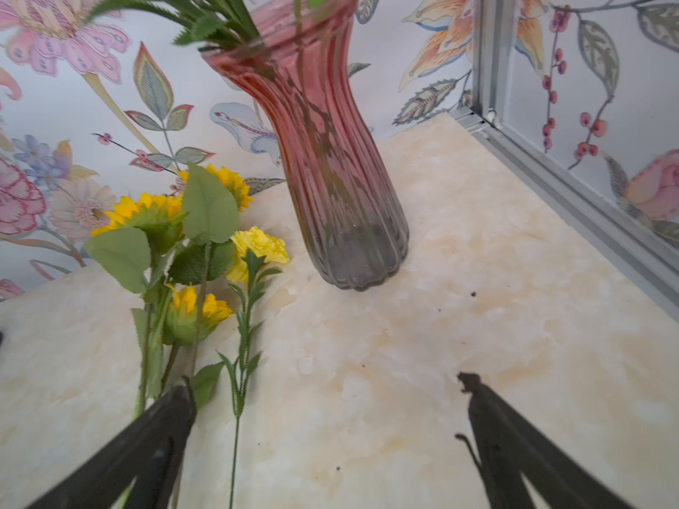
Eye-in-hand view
nearer the camera, the table near (503, 308) or the surface at (202, 335): The table near (503, 308)
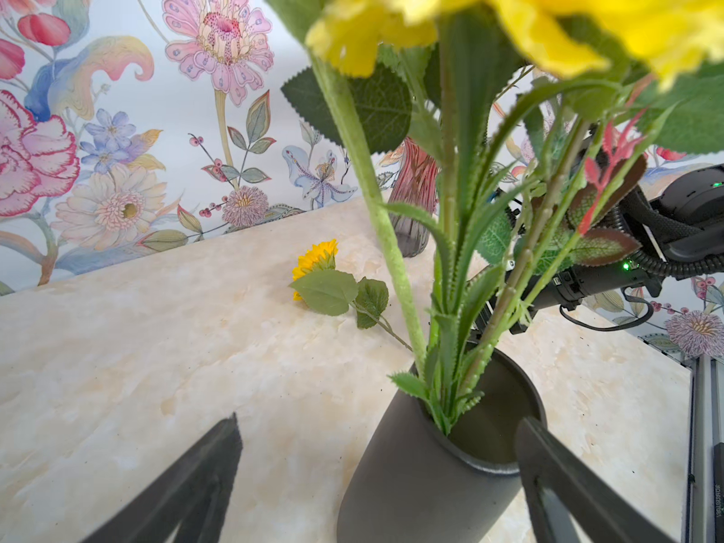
nearer the camera, the surface at (324, 471) or the table near (175, 362): The surface at (324, 471)
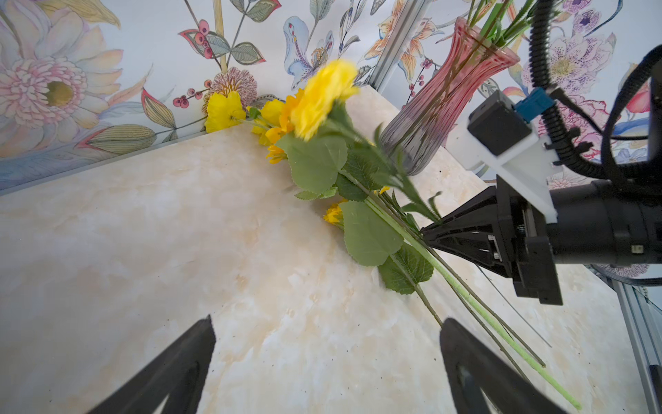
nearer the camera, the surface at (403, 126) or the surface at (211, 347): The surface at (211, 347)
